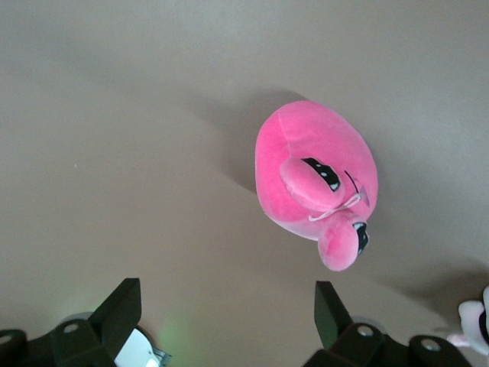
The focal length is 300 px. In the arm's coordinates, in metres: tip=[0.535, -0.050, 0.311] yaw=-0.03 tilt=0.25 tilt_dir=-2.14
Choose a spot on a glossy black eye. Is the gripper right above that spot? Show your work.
Glossy black eye: pixel (325, 171)
Where the gripper would land: (259, 190)
Offset right in the picture ≈ 0.065 m
Offset up in the picture ≈ 0.040 m
Picture right, in the arm's axes = (cos(yaw), sin(yaw)) = (cos(-0.03), sin(-0.03)) = (1.000, -0.030)
Picture up, in the arm's axes = (-sin(yaw), cos(yaw)) = (0.030, 1.000)
Move = offset right × picture right + offset up × picture up = 0.065 × (1.000, -0.030) + 0.040 × (0.030, 1.000) = (0.066, 0.038) m
Goal = tip + move = (0.535, -0.050) + (0.066, 0.038) = (0.601, -0.012) m
Length of the move = √(0.066² + 0.038²) = 0.076 m
Lined up (within 0.02 m)? 0.076 ≥ 0.02, so no
